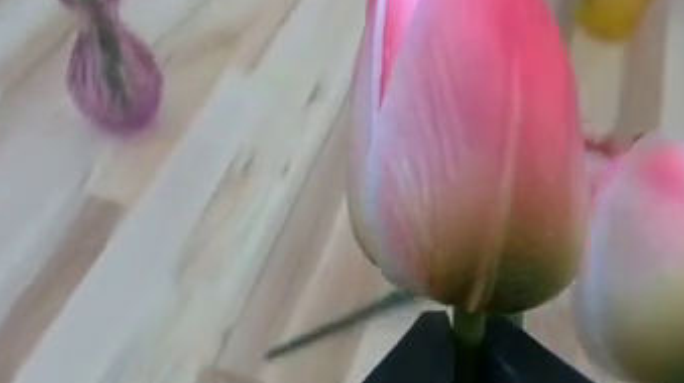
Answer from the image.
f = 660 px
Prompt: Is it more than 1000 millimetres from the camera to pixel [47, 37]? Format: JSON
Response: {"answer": false}

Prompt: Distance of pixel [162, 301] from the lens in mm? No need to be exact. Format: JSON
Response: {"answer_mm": 413}

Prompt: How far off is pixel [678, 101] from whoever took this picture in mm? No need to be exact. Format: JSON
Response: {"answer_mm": 558}

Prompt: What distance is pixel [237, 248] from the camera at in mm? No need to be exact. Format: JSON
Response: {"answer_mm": 439}

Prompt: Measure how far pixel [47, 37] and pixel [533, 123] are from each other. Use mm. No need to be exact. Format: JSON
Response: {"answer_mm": 531}

